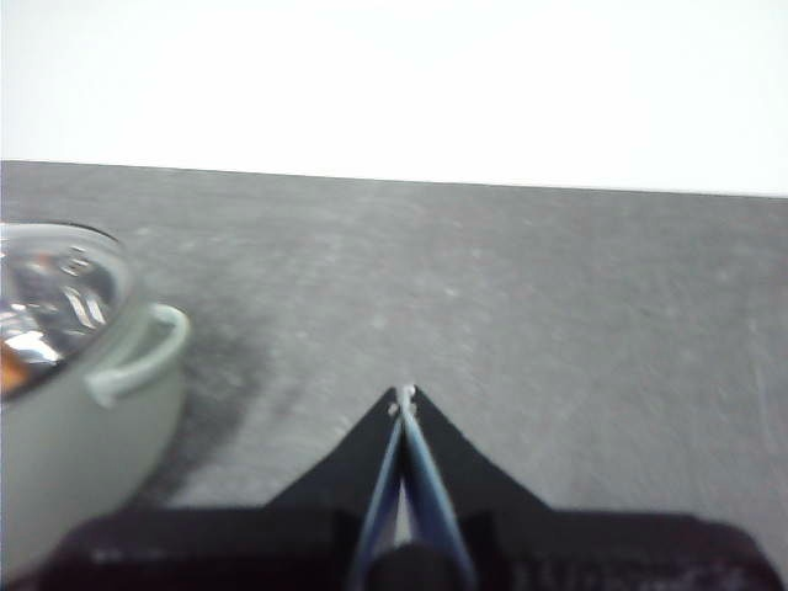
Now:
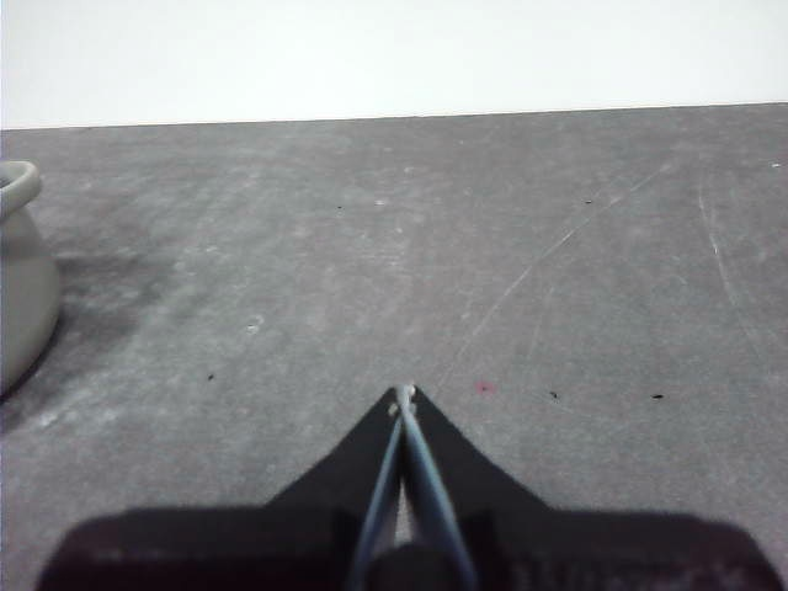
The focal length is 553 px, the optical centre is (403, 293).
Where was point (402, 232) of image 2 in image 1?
[471, 332]
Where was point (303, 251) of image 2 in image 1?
[382, 347]
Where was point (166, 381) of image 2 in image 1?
[270, 483]
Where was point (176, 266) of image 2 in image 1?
[272, 353]
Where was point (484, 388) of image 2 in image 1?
hidden
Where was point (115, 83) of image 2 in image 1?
[210, 133]
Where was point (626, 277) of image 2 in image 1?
[678, 413]
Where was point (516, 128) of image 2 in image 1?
[582, 209]
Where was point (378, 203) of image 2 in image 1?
[449, 294]
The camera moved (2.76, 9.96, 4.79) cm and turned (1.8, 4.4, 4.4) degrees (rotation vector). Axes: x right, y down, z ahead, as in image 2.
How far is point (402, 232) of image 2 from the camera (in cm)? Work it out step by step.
Same point in image 1: (471, 332)
Lens distortion: small
With the camera's turn undone = (471, 332) rotated by (-1.8, -4.4, -4.4) degrees = (432, 345)
Shift in y = 345 - 232 = 113 px
Pixels from centre = 345 - 293 = 52 px
Depth = (focal length * move down - pixels from centre * move ahead) / shift = (553 * 9.96 - 52 * 4.79) / 113 = (5507.88 - 249.08) / 113 = 5258.8 / 113 = 46.5 cm
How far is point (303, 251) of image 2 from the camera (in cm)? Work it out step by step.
Same point in image 1: (382, 347)
Lens distortion: small
With the camera's turn undone = (382, 347) rotated by (-1.8, -4.4, -4.4) degrees = (344, 368)
Shift in y = 368 - 251 = 117 px
Pixels from centre = 368 - 293 = 75 px
Depth = (focal length * move down - pixels from centre * move ahead) / shift = (553 * 9.96 - 75 * 4.79) / 117 = (5507.88 - 359.25) / 117 = 5148.63 / 117 = 44.0 cm
